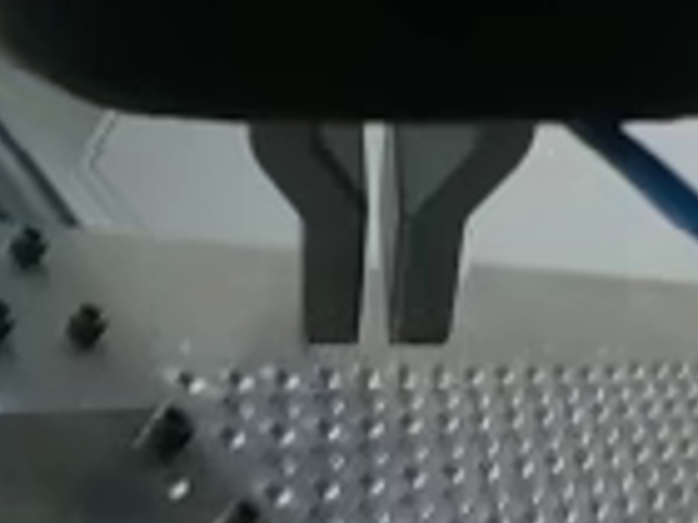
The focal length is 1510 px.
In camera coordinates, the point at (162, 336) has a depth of 40.1 cm.
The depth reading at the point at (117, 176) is 196.4 cm.
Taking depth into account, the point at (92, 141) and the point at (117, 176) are 8.6 cm apart.
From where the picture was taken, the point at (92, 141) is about 201.9 cm away.
